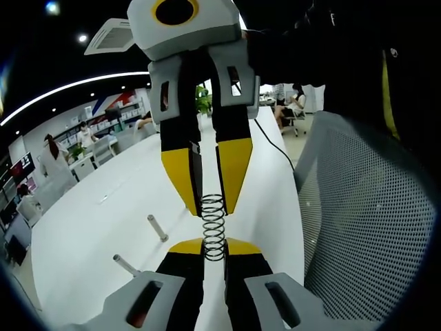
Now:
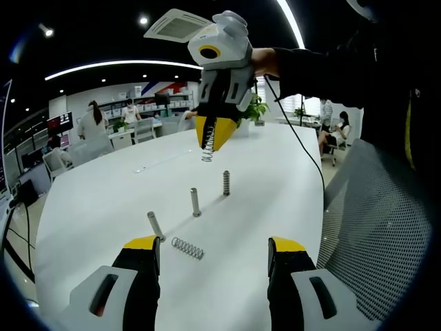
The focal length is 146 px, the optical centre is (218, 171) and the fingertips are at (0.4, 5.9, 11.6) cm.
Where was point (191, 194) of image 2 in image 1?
[150, 222]
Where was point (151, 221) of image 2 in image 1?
[119, 263]
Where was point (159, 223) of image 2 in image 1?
[129, 261]
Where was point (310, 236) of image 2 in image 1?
[292, 231]
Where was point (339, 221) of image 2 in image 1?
[317, 205]
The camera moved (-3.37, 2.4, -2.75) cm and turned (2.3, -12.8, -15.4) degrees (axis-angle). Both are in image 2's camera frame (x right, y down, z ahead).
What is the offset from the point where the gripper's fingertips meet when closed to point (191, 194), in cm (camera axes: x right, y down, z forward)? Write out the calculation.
Same point in image 1: (150, 222)
Lens distortion: too large to triangulate
Estimated depth ~ 25.2 cm
Right of the camera ~ -4.6 cm
Down from the camera ~ 4.2 cm
From the fingertips = (right, down, depth) - fingertips = (-4.6, 4.2, 25.2) - (0.4, 5.9, 11.6) = (-5.0, -1.7, 13.6) cm
Would the fingertips close on that exact spot? no
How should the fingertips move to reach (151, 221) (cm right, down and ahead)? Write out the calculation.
Same point in image 1: (119, 263)
Lens distortion: too large to triangulate
Estimated depth ~ 19.0 cm
Right of the camera ~ -9.8 cm
Down from the camera ~ 7.3 cm
From the fingertips = (right, down, depth) - fingertips = (-9.8, 7.3, 19.0) - (0.4, 5.9, 11.6) = (-10.2, 1.4, 7.4) cm
Would the fingertips close on that exact spot? no
